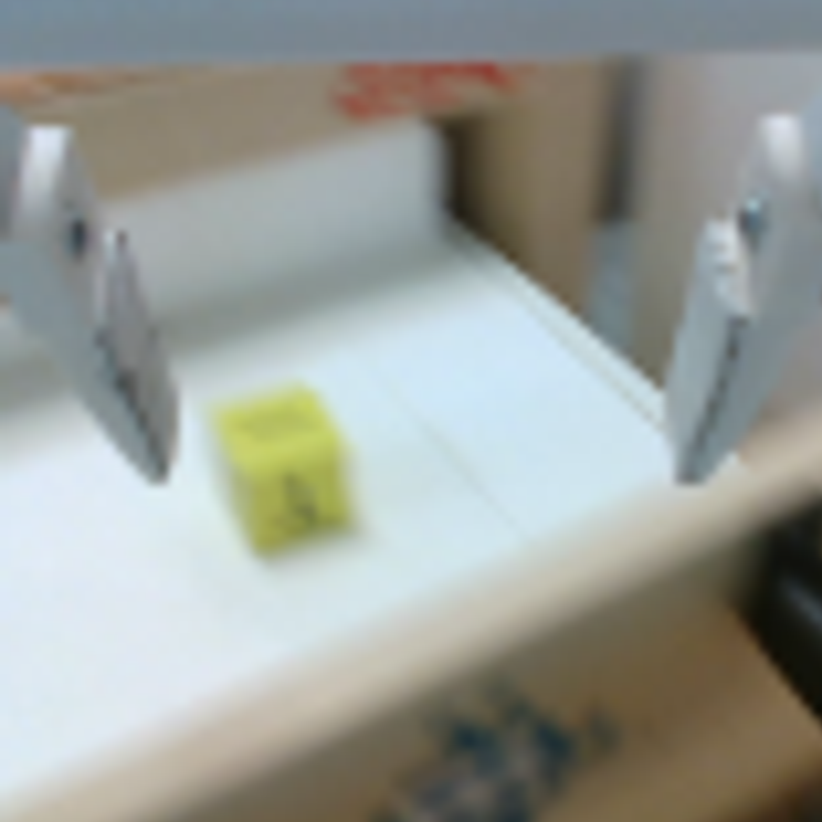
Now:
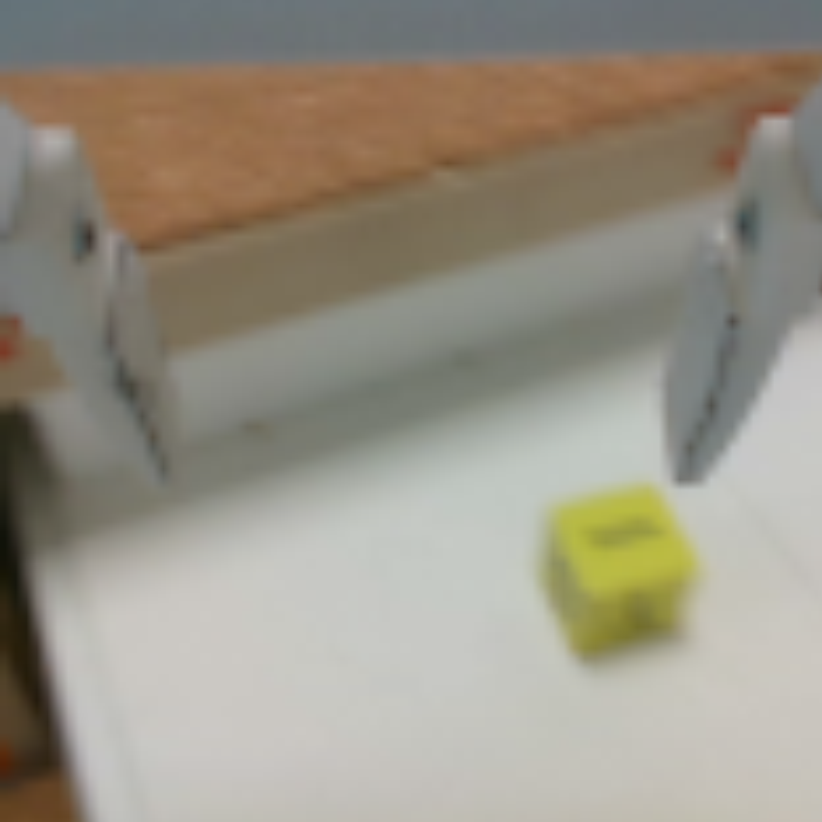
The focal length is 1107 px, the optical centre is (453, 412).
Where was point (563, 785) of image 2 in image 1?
[221, 656]
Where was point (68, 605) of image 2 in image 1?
out of view
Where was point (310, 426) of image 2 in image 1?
[17, 391]
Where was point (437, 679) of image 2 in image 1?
[111, 582]
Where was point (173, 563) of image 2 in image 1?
out of view
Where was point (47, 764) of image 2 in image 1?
out of view
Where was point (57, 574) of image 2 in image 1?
out of view
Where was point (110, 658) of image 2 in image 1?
out of view
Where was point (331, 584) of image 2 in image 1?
[18, 514]
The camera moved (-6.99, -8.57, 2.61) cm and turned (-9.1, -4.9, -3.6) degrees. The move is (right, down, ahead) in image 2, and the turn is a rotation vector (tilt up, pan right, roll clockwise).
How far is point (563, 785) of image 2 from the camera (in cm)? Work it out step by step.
Same point in image 1: (221, 656)
Lens distortion: small
Without the rotation = (221, 656) rotated by (9.1, 4.9, 3.6) degrees = (313, 463)
Shift in y = 463 − 785 = -322 px
Pixels from centre = 463 − 412 = 51 px
Depth = (focal length × move down − pixels from centre × move ahead) / shift = (1107 × (-8.57) − 51 × 2.61) / (-322) = (-9486.99 − 133.11) / (-322) = -9620.1 / (-322) = 29.9 cm
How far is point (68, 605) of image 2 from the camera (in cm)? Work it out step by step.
Same point in image 1: out of view, so can't triangulate
Estimated depth ≈ 33.1 cm
